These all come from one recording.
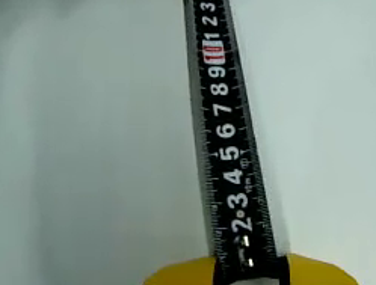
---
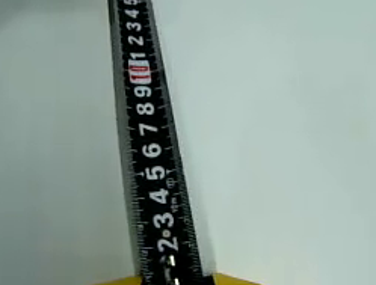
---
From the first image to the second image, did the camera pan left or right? right
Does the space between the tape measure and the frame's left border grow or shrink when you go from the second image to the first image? grow
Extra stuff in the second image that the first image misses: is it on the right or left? right
